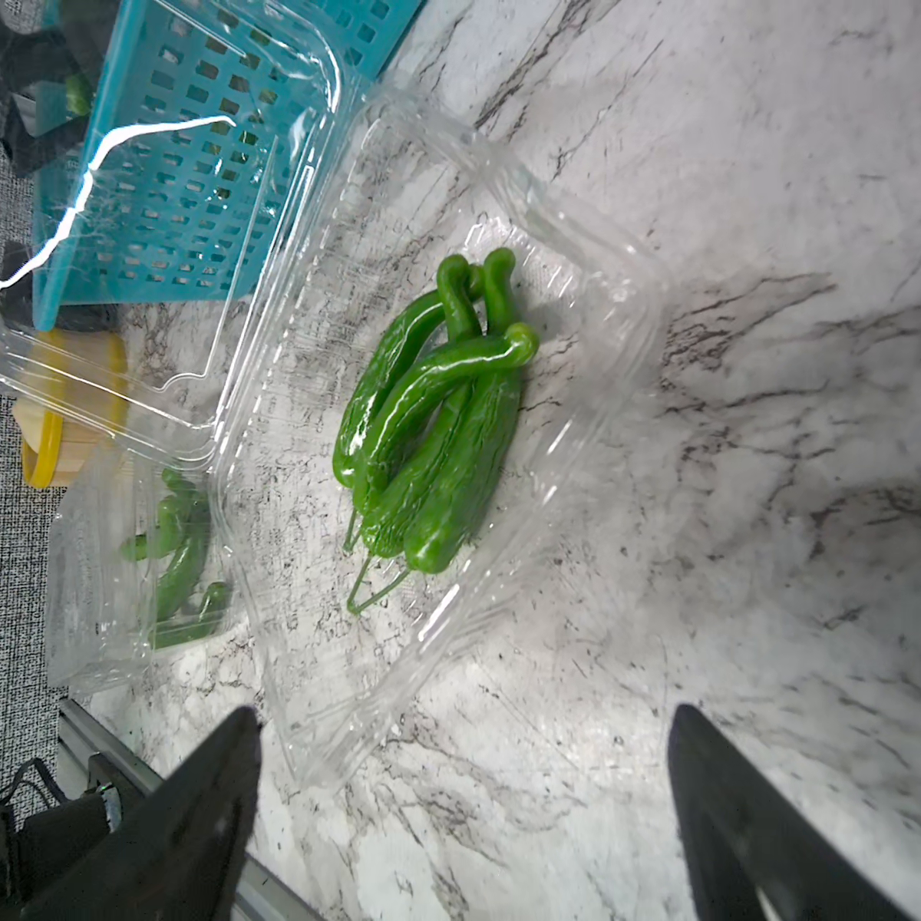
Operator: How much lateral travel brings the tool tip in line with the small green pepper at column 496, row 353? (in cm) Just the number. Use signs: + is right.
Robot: 0.9
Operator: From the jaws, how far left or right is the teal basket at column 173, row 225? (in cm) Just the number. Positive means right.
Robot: -15.0
